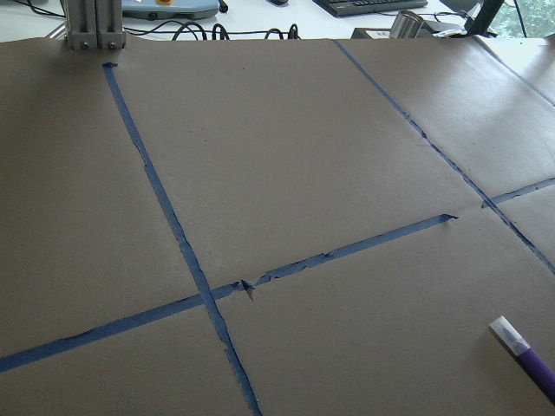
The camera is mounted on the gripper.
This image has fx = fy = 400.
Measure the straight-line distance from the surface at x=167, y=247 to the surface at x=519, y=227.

Approximately 431 millimeters.

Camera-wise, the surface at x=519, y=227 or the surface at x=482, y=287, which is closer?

The surface at x=482, y=287.

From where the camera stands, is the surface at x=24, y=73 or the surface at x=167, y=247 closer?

The surface at x=167, y=247.

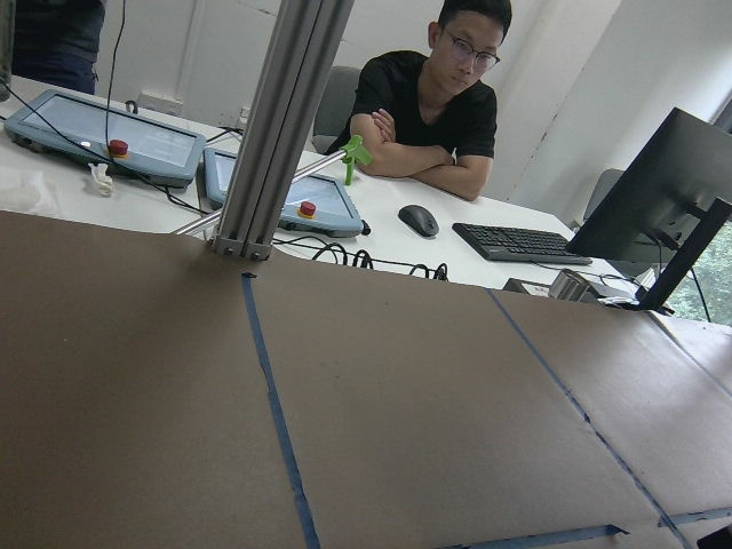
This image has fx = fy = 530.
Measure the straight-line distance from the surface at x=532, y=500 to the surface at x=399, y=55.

Approximately 1306 millimeters.

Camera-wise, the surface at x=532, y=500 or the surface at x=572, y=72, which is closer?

The surface at x=532, y=500.

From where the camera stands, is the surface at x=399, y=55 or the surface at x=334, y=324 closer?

The surface at x=334, y=324.

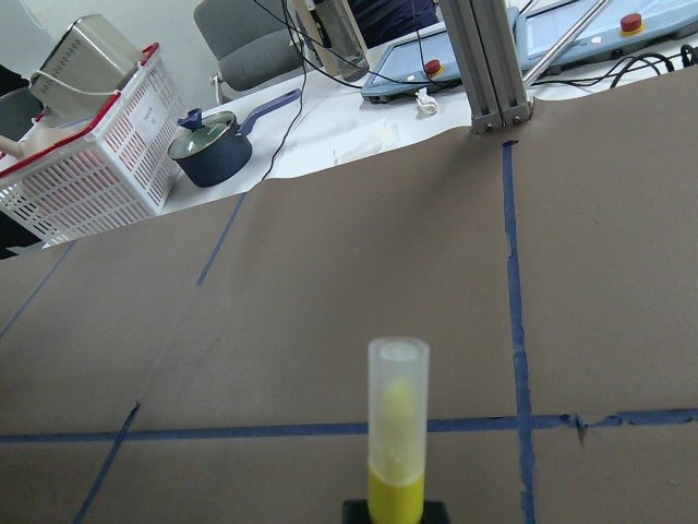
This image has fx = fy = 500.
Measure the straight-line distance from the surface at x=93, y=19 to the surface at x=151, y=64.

Approximately 153 millimeters.

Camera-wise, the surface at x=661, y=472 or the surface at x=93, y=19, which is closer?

The surface at x=661, y=472.

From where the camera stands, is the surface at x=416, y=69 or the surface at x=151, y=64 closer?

The surface at x=416, y=69.

